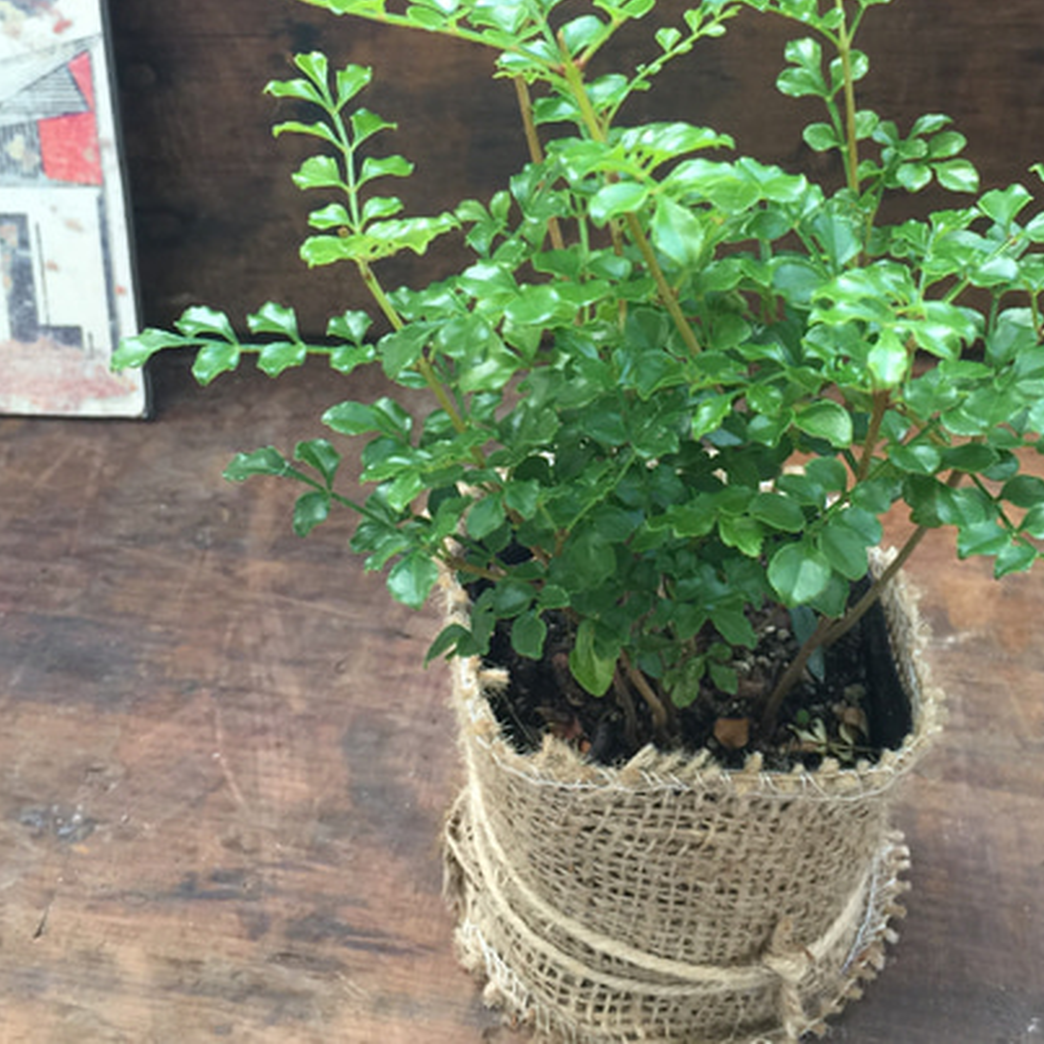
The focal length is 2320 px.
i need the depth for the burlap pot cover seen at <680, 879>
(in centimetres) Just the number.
58.8
